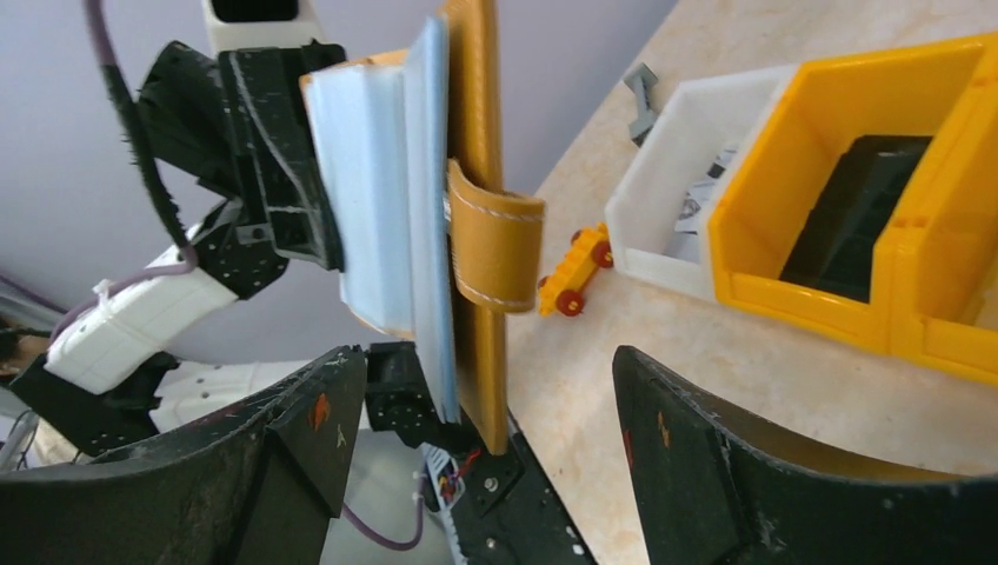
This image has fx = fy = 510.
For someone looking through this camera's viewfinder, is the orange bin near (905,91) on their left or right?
right
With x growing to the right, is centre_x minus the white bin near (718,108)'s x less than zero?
yes
